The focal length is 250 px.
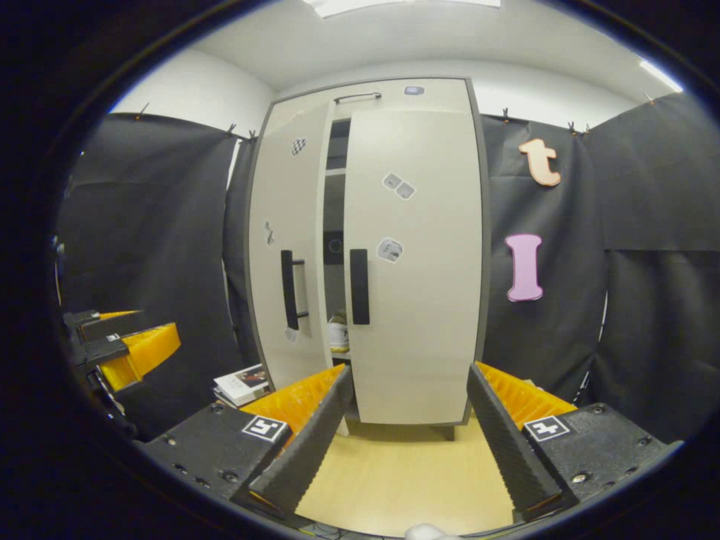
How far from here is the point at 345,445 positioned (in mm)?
494

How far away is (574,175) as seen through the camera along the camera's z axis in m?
0.69

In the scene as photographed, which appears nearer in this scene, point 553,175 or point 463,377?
point 463,377

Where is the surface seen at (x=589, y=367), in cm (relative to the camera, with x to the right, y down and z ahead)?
(113.8, 57.7, 68.5)

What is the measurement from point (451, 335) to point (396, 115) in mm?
496

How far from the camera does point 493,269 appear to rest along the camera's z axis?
873 millimetres

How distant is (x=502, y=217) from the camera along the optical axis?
849mm

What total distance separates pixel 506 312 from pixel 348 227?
0.83 metres

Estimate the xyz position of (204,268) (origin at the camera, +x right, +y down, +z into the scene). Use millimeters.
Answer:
(-795, -12, 1018)

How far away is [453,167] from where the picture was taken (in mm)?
372

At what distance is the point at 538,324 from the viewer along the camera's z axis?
808mm

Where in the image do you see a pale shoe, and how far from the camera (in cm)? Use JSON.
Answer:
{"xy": [337, 334], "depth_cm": 51.3}

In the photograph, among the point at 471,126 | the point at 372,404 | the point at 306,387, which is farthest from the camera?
the point at 372,404

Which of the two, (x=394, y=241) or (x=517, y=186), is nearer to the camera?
(x=394, y=241)

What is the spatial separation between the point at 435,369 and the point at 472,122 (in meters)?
0.58

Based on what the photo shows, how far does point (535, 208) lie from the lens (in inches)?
31.10

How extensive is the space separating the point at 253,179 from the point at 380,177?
12.41 inches

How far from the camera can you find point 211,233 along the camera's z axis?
1052 millimetres
